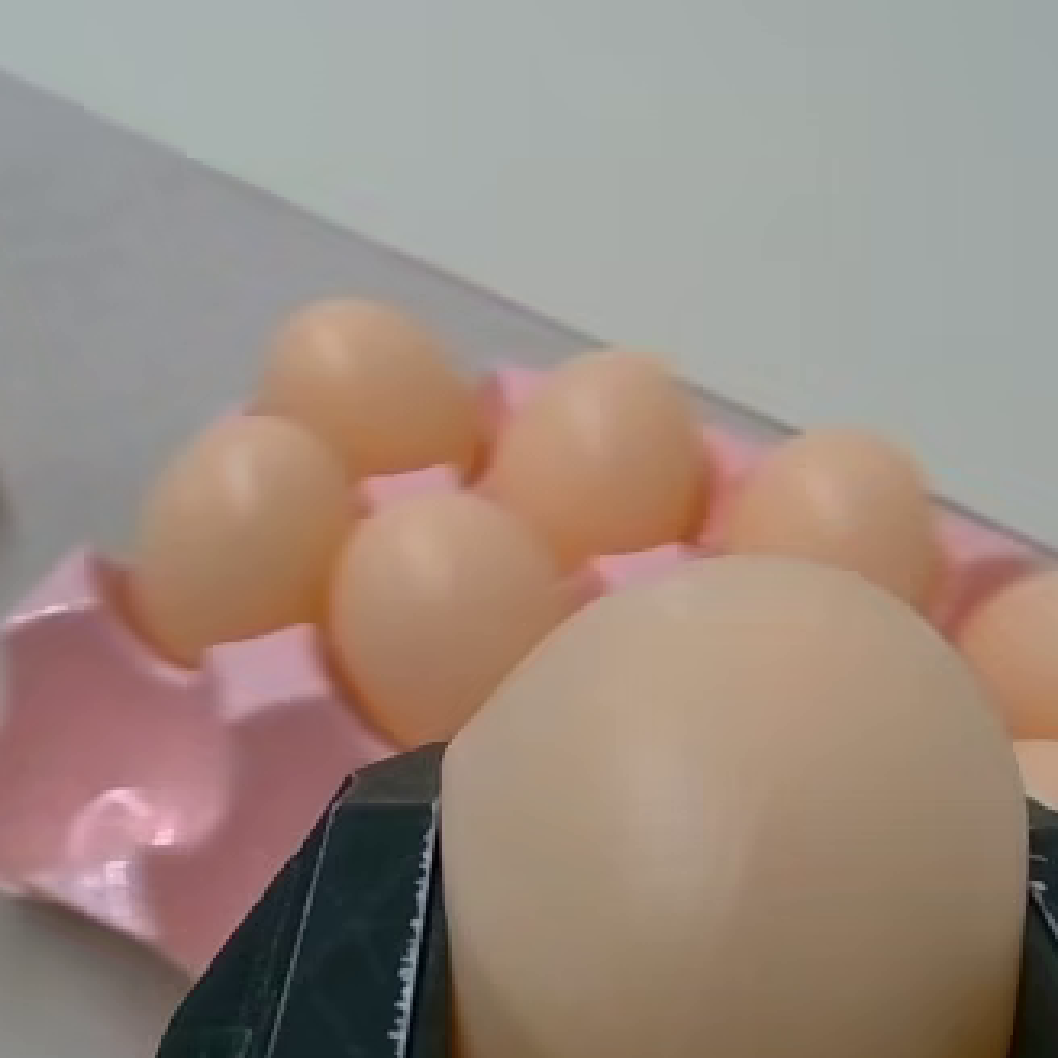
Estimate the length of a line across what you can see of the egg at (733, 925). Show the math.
Physical size: about 3.2 cm
Edges: (446, 925), (1020, 925)
Size in the image = 1020 - 446 = 574 px
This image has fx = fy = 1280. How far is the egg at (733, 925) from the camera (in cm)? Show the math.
Distance from the camera = focal length * physical size / size in the image = 1280 * 3.2 / 574 = 7.1 cm
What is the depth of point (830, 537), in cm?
21.5
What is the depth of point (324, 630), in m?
0.209
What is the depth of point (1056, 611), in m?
0.209
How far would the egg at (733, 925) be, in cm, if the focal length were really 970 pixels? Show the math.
Distance from the camera = focal length * physical size / size in the image = 970 * 3.2 / 574 = 5.4 cm
